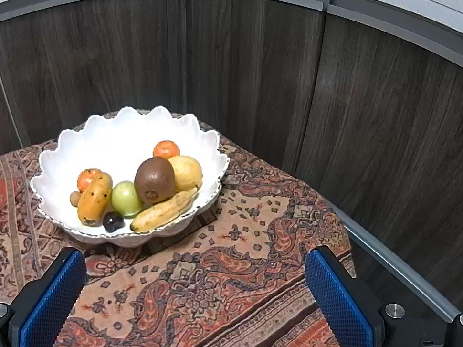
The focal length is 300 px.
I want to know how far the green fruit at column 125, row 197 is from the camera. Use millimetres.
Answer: 385 millimetres
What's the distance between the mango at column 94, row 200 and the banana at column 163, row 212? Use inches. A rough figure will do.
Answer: 4 inches
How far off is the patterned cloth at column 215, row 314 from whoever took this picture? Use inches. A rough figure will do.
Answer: 12 inches
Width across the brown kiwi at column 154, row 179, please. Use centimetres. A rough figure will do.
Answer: 5 centimetres
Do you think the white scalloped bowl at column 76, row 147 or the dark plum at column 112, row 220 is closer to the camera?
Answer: the dark plum
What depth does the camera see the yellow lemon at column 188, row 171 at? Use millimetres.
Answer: 409 millimetres
